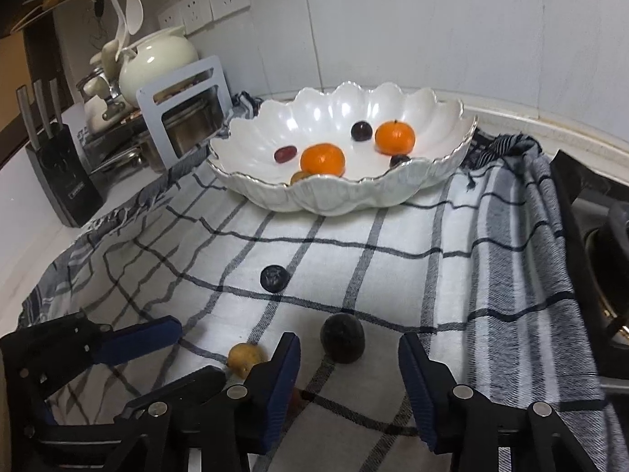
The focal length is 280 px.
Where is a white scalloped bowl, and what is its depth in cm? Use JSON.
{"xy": [243, 159], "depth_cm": 29.2}
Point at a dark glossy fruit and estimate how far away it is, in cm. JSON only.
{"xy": [341, 333], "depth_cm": 15.1}
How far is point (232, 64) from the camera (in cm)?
39.2
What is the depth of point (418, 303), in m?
0.178
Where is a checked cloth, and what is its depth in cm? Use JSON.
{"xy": [464, 265], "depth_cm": 19.3}
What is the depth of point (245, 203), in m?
0.289
